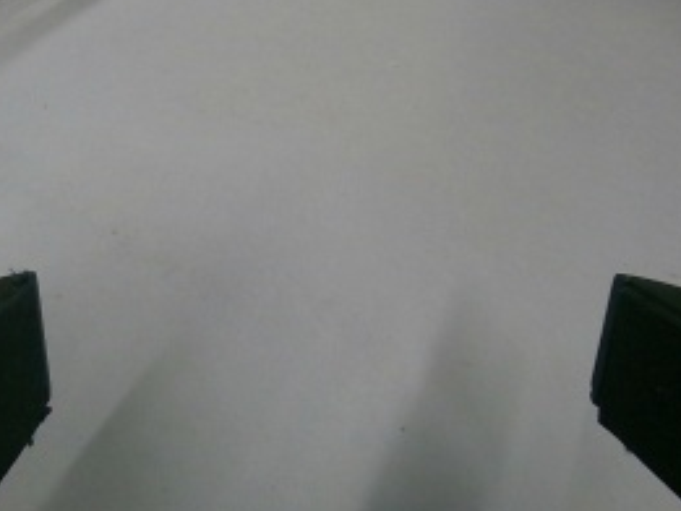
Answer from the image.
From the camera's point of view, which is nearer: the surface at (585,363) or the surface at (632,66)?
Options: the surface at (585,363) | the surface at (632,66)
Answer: the surface at (585,363)
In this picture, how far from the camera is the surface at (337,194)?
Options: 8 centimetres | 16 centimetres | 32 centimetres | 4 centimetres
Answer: 16 centimetres
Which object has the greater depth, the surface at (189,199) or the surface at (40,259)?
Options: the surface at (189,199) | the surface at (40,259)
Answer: the surface at (189,199)
